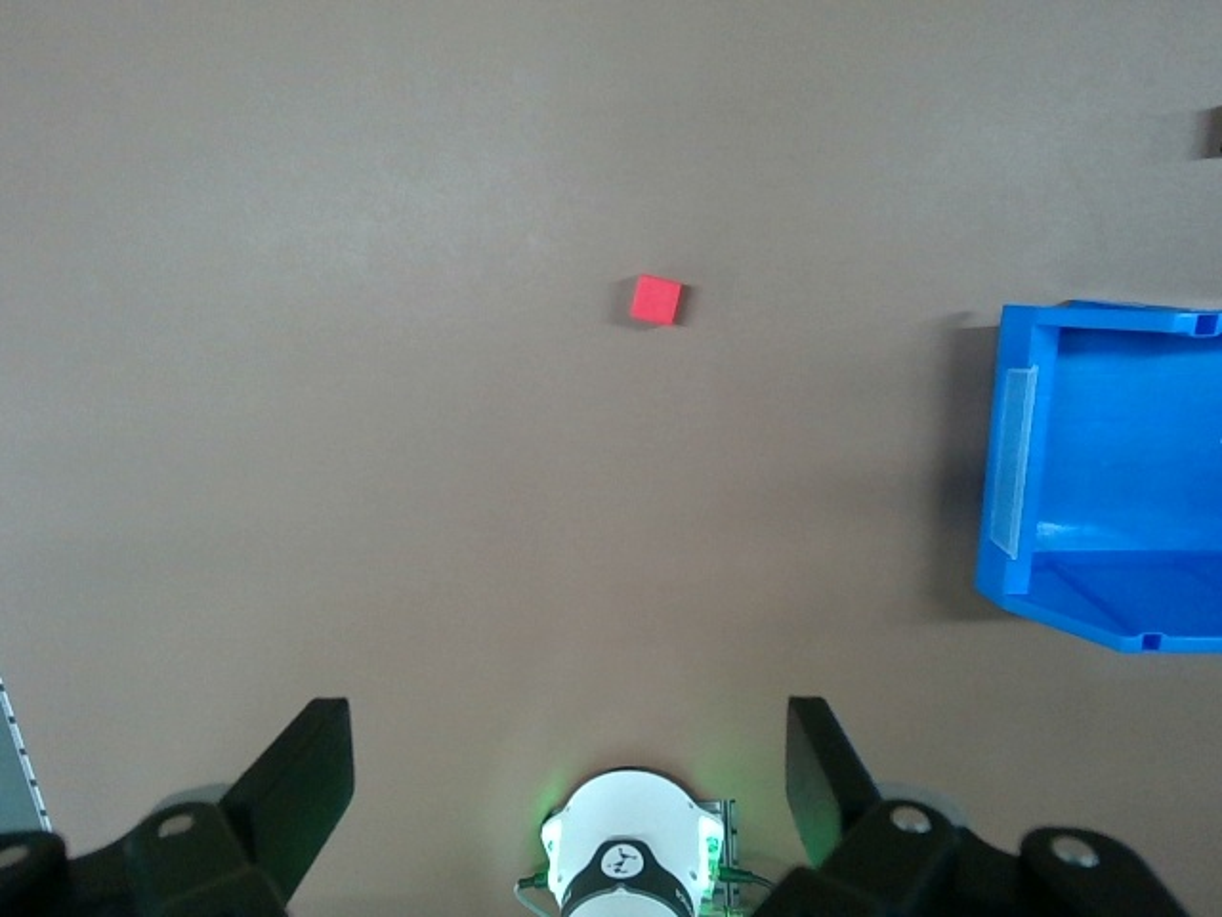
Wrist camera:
Find the blue bin and give the pixel. x=1011, y=459
Find a red cube and give the pixel. x=655, y=300
